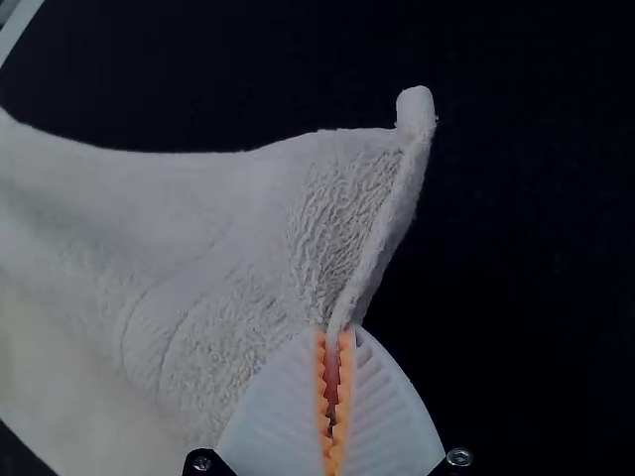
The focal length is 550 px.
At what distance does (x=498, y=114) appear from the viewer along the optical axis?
212 mm

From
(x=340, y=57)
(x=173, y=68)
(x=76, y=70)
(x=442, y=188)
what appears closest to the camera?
(x=442, y=188)

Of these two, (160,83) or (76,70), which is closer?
(160,83)

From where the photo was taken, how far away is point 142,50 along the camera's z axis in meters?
0.356

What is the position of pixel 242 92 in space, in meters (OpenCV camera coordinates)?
(-0.045, -0.084, 0.285)

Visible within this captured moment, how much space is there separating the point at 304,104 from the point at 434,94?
0.066 metres

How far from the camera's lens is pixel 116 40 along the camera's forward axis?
38.5 centimetres

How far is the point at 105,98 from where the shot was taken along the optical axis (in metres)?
0.355

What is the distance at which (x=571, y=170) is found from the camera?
18.9cm

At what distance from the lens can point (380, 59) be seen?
9.84 inches

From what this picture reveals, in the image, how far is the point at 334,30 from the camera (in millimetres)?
272

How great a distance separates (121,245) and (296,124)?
0.385 feet

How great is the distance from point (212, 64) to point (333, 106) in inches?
3.95

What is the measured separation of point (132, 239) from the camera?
0.171 metres

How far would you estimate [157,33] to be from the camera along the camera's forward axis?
0.355m

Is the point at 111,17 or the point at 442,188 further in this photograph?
the point at 111,17

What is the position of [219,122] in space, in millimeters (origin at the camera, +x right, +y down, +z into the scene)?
(-56, -68, 285)

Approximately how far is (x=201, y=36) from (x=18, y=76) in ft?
1.000

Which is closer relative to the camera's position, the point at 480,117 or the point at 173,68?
the point at 480,117

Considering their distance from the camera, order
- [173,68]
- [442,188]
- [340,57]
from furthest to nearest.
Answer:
[173,68] → [340,57] → [442,188]

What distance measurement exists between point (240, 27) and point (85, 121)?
0.139 metres

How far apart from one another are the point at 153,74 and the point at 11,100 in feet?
0.834

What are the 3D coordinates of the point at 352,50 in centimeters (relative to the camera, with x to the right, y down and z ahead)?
(1.4, -10.0, 26.0)
